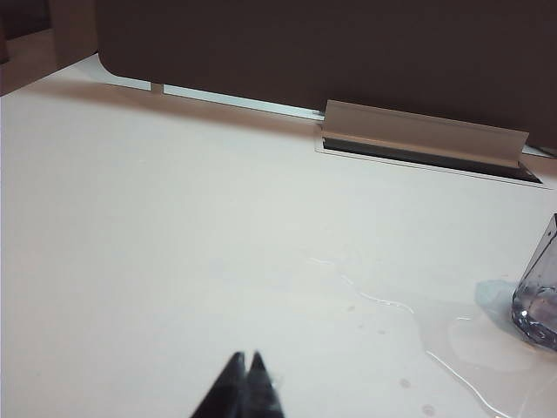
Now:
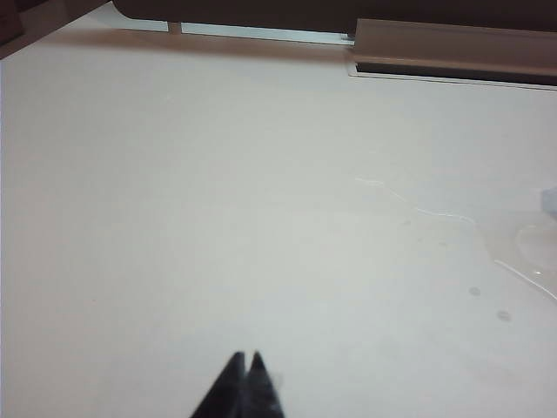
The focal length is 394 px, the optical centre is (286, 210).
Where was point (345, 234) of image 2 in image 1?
[293, 316]
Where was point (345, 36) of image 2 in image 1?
[317, 112]
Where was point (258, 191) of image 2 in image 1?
[217, 265]
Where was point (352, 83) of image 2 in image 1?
[318, 159]
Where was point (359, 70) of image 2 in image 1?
[325, 146]
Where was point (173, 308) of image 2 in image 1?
[118, 388]
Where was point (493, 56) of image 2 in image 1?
[447, 143]
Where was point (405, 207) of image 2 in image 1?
[351, 291]
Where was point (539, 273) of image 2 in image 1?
[464, 365]
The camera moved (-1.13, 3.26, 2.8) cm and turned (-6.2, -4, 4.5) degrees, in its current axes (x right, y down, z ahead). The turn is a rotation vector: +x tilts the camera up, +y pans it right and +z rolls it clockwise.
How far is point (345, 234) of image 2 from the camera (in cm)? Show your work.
Same point in image 1: (293, 316)
Lens distortion: small
With the camera's turn undone = (293, 316) rotated by (6.2, 4, -4.5) degrees = (327, 270)
Parallax in y = 270 − 234 = 36 px
Pixels from centre = 270 − 210 = 60 px
Depth = (focal length × move down − pixels from centre × move ahead) / parallax = (394 × 3.26 − 60 × 2.8) / 36 = (1284.44 − 168) / 36 = 1116.44 / 36 = 31.0 cm
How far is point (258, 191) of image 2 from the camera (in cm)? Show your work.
Same point in image 1: (217, 265)
Lens distortion: small
With the camera's turn undone = (217, 265) rotated by (6.2, 4, -4.5) degrees = (248, 226)
Parallax in y = 226 − 191 = 35 px
Pixels from centre = 226 − 210 = 16 px
Depth = (focal length × move down − pixels from centre × move ahead) / parallax = (394 × 3.26 − 16 × 2.8) / 35 = (1284.44 − 44.8) / 35 = 1239.64 / 35 = 35.4 cm
